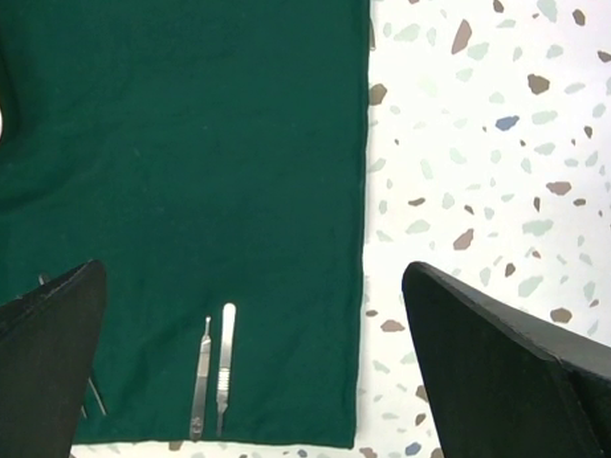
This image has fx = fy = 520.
Along the direction of approach, how far does the dark green cloth drape at (175,31) lie ahead of the tips (mm)? Roughly is fine. Number only. 292
What left-right shift would put the TCP in line with the dark green cloth drape at (175,31) (mm)? Roughly is fine. Number only. Use signs: + is right. -65
what's the side-to-side gap from the fingers to the tweezers at (196,425)
Answer in mm. Roughly is fine. Number only. Count right as positive. -55
Give me the depth of the tweezers at (196,425). Answer in mm. Roughly is fine. Number only. 476
